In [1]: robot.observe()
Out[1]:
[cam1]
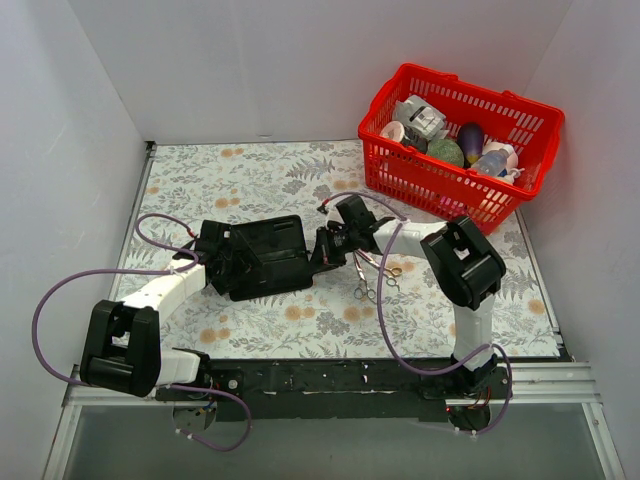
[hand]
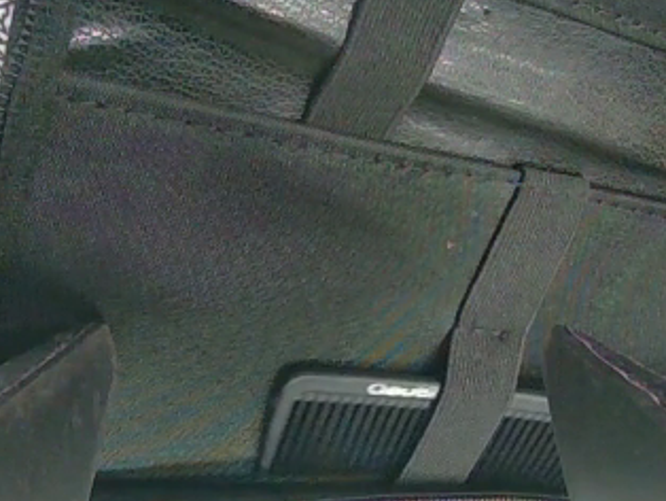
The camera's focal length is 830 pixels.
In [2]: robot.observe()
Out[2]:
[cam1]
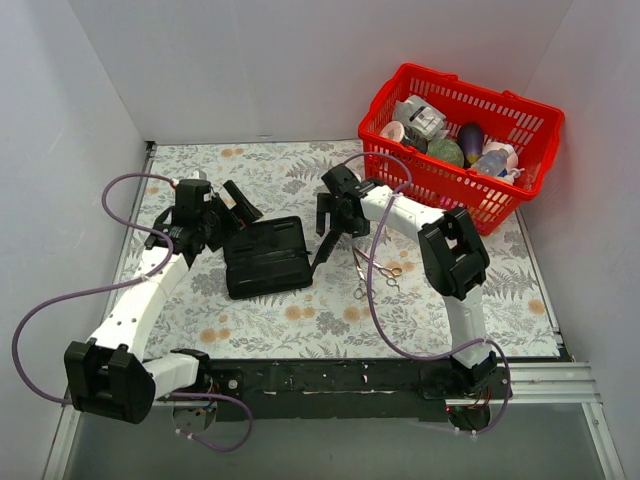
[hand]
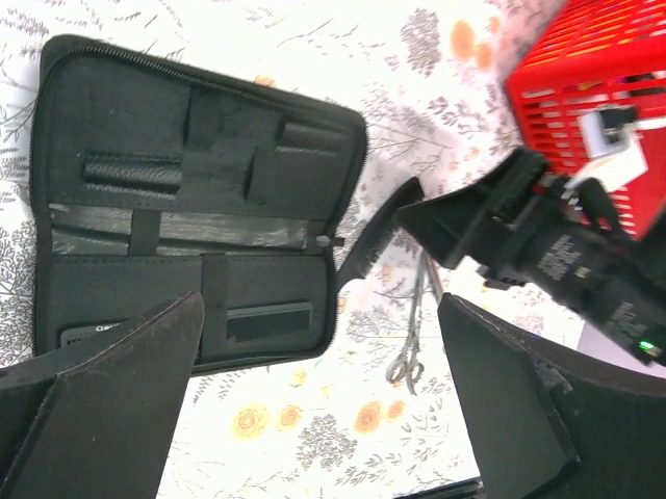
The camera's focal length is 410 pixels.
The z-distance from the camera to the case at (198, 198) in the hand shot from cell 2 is 27.7 cm.
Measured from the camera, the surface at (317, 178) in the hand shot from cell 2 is 32.0 cm away.
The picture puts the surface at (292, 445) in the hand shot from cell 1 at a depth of 18.1 cm.
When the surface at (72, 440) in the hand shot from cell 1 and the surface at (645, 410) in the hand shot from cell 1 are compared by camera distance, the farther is the surface at (72, 440) in the hand shot from cell 1.
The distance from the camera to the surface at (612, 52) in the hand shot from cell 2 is 36.5 cm.
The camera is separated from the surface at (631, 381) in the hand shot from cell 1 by 11.4 cm.
